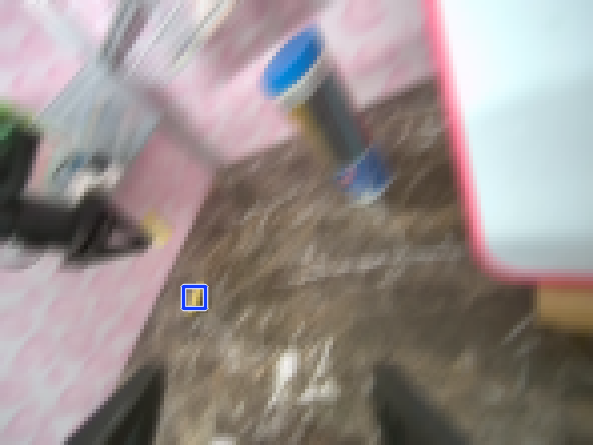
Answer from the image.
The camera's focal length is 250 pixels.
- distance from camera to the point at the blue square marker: 20.2 in
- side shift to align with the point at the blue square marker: 5.4 in to the left
